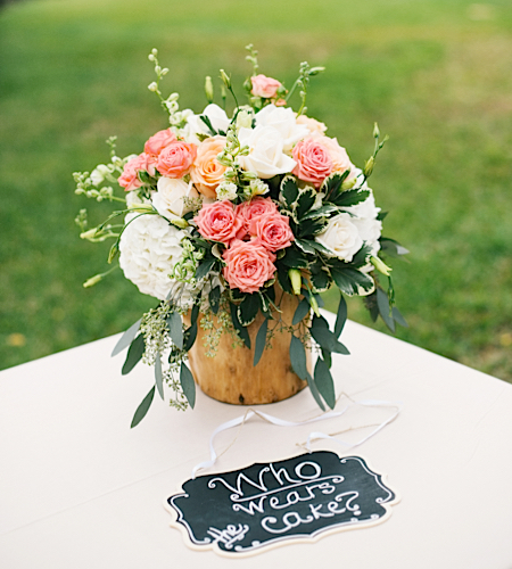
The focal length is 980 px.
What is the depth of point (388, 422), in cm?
109.9
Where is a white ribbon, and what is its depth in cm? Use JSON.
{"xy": [302, 423], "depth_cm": 110.2}
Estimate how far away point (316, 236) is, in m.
1.038
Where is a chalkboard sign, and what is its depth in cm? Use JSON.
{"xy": [280, 503], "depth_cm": 97.4}
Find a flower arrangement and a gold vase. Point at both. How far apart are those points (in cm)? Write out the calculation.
Flower arrangement: at (241, 230), depth ≈ 102.3 cm
Gold vase: at (240, 359), depth ≈ 110.7 cm
Difference across the image ≈ 14.1 cm
Depth difference = 110.7 − 102.3 = 8.4 cm
Straight-line distance = √(difference across the image² + depth difference²) = √(14.1² + 8.4²) = 16.4 cm
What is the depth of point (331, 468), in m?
1.022
